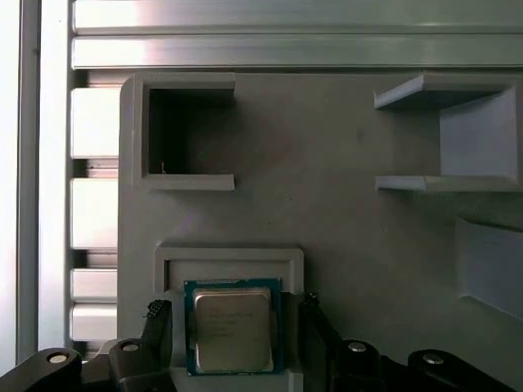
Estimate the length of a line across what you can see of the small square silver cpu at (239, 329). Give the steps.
Physical size ≈ 3.0 cm
Edges: (194, 331), (271, 329)
Size in the image = √((271 − 194)² + (331 − 329)²) = 77 px
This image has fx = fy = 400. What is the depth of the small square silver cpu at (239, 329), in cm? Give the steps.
Depth = focal length × physical size ÷ size in the image = 400 × 3.0 ÷ 77 = 15.6 cm
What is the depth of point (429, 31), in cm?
17.4
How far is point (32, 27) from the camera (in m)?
0.18
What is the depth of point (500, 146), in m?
0.13
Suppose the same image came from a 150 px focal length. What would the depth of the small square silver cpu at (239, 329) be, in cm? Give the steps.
Depth = focal length × physical size ÷ size in the image = 150 × 3.0 ÷ 77 = 5.8 cm
